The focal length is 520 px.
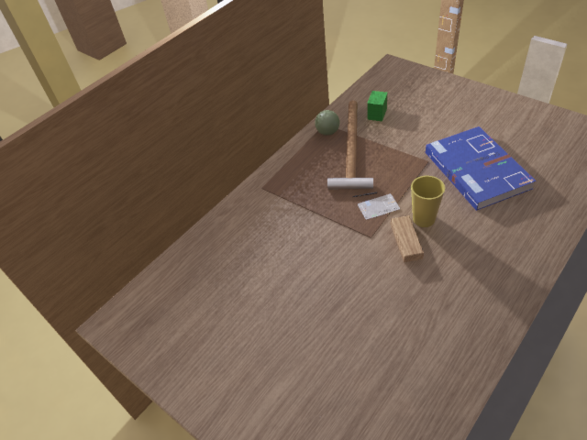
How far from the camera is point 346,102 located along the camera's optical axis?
4.977 ft

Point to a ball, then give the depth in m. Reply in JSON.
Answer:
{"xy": [326, 122], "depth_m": 1.373}

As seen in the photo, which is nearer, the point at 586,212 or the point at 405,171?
the point at 586,212

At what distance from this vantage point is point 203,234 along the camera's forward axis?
1.238 meters

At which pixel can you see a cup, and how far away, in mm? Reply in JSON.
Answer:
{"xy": [426, 206], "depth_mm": 1119}

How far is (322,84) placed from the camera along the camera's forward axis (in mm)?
1914

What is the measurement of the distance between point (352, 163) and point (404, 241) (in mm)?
269

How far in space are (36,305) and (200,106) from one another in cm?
67.5

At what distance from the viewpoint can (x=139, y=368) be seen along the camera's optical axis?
1.023 meters

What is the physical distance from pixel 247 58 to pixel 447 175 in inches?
26.81

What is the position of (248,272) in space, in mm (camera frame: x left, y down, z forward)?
(99, 116, 1150)

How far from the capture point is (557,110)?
1.397m

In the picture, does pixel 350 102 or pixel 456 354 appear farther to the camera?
pixel 350 102

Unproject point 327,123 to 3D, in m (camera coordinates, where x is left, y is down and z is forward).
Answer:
(-0.090, -0.253, 1.374)

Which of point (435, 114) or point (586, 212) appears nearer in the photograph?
point (586, 212)

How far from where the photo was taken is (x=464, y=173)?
48.90 inches

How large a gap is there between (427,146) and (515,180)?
0.224 metres

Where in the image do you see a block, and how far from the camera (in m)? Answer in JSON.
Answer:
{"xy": [377, 105], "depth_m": 1.409}

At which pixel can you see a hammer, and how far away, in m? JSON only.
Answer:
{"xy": [351, 158], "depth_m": 1.316}

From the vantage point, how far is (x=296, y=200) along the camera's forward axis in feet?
4.183

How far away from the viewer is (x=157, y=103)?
4.410ft
